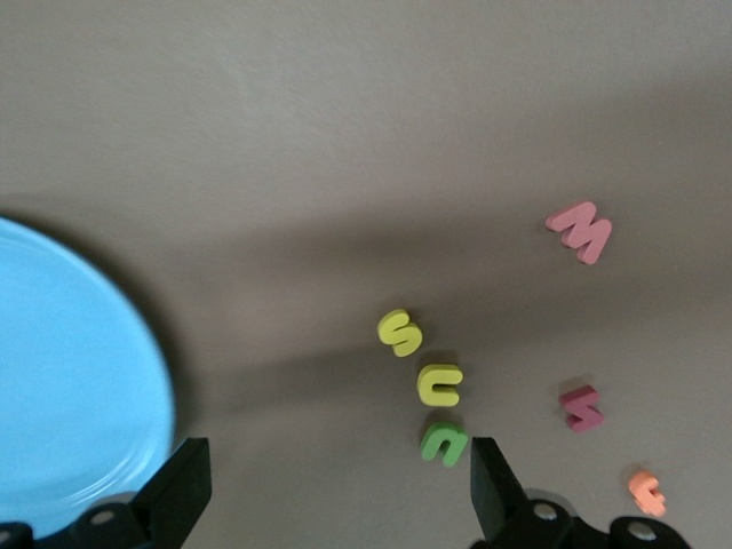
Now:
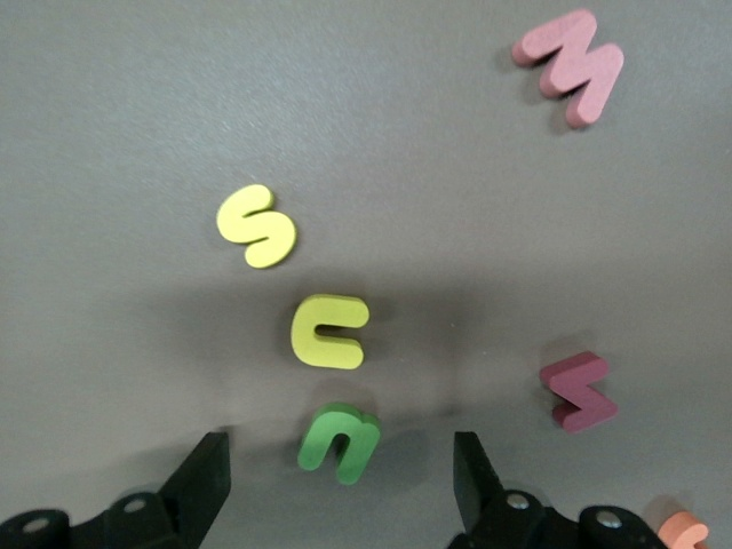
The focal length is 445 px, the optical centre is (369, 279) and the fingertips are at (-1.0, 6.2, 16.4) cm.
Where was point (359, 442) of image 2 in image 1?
[456, 444]
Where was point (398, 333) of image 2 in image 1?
[477, 382]
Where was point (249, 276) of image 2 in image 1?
[394, 358]
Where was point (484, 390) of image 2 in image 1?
[525, 410]
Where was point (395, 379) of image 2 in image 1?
[475, 407]
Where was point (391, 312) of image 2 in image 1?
[473, 371]
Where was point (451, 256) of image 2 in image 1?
[507, 338]
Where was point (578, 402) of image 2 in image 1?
[581, 415]
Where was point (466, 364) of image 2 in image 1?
[515, 396]
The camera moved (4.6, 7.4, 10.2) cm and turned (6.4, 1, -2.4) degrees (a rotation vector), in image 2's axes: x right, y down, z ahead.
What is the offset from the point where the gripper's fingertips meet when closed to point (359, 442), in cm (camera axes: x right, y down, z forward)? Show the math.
Same point in image 1: (456, 444)
Lens distortion: small
Corrected for the turn = (456, 444) rotated by (-6.4, -1, 2.4) degrees = (444, 506)
Disparity in x = 444 - 359 = 85 px
Pixels from centre = 444 - 369 = 75 px
Depth = (focal length · move right - pixels from centre · move ahead) / disparity = (445 · 4.6 - 75 · 10.2) / 85 = (2047 - 765) / 85 = 1282 / 85 = 15.1 cm
Right of the camera = (x - centre x) · depth / focal length = (359 - 369) · 15.1 / 445 = -0.3 cm
Down from the camera = (y - centre y) · depth / focal length = (442 - 279) · 15.1 / 445 = 5.5 cm
Offset = (right, down, depth) - fingertips = (-0.3, 5.5, 15.1) - (-1.0, 6.2, 16.4) = (0.7, -0.7, -1.3) cm
Between the fingers? yes
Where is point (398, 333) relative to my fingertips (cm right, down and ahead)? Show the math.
Same point in image 1: (477, 382)
Lens distortion: small
Corrected for the turn = (477, 382) rotated by (-6.4, -1, 2.4) degrees = (467, 440)
Disparity in y = 440 - 333 = 107 px
Pixels from centre = 440 - 279 = 161 px
Depth = (focal length · move down - pixels from centre · move ahead) / disparity = (445 · 7.4 - 161 · 10.2) / 107 = (3293 - 1642.2) / 107 = 1650.8 / 107 = 15.4 cm
Right of the camera = (x - centre x) · depth / focal length = (398 - 369) · 15.4 / 445 = 1.0 cm
Down from the camera = (y - centre y) · depth / focal length = (333 - 279) · 15.4 / 445 = 1.9 cm
Offset = (right, down, depth) - fingertips = (1.0, 1.9, 15.4) - (-1.0, 6.2, 16.4) = (2.0, -4.3, -1.0) cm
Between the fingers? no
